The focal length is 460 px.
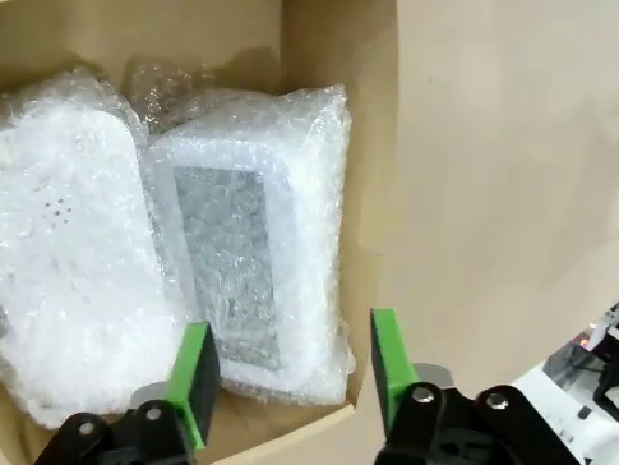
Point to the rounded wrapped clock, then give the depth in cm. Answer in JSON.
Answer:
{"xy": [55, 245], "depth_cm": 15.1}

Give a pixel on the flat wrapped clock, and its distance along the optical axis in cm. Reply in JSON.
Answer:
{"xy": [246, 251], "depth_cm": 18.6}

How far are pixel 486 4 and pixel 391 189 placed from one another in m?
0.200

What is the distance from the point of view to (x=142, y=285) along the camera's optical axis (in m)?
0.177

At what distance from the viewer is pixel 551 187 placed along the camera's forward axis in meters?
0.454

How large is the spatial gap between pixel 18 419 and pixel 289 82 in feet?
0.757

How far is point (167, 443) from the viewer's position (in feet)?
0.301

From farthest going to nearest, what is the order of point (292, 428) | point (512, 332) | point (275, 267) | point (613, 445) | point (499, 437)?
point (613, 445)
point (512, 332)
point (292, 428)
point (275, 267)
point (499, 437)

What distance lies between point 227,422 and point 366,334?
9.5 centimetres

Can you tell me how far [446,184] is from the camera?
35.2 cm

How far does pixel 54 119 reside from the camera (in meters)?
0.135

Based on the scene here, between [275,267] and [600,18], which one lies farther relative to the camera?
[600,18]

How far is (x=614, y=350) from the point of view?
8.116 ft

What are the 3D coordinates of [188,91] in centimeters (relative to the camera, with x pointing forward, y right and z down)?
(21.5, -5.9, -6.9)

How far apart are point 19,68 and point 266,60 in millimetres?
125

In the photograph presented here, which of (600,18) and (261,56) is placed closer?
(261,56)

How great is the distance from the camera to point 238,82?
22.9cm

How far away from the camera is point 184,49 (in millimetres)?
206

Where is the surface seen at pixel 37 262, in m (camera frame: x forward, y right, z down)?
(0.149, -0.099, 0.012)
